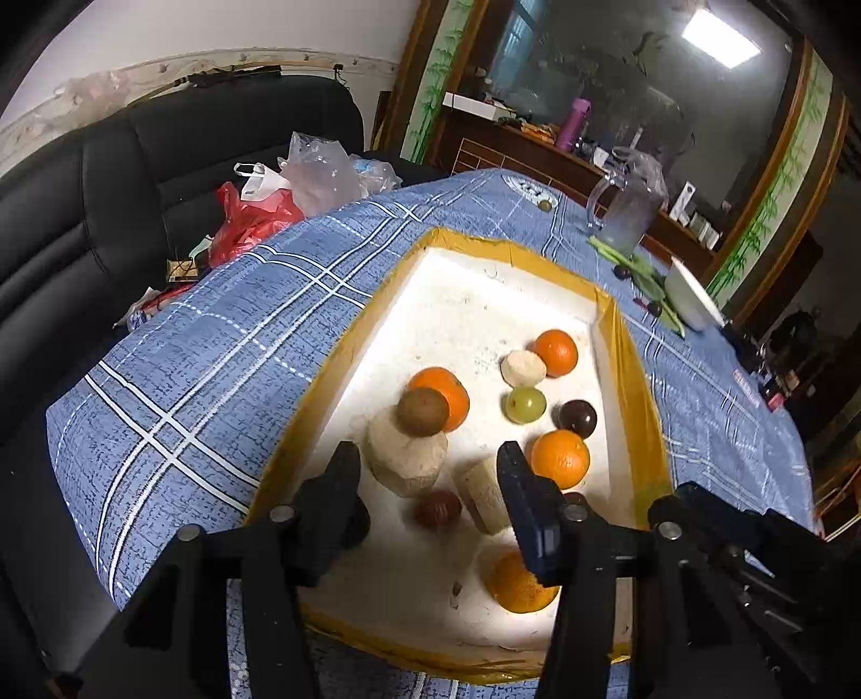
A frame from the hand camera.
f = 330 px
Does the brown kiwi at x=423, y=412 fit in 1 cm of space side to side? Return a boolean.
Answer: False
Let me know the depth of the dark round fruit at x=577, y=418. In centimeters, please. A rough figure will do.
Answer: 20 cm from the camera.
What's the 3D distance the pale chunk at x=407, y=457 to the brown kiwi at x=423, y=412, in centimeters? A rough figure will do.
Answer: Best guess: 2 cm.
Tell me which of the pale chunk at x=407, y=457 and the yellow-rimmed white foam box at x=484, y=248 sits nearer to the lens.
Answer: The pale chunk sits closer.
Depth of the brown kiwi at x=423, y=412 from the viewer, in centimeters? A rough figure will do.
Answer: Roughly 13 cm.
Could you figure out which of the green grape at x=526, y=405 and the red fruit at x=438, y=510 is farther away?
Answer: I think the green grape.
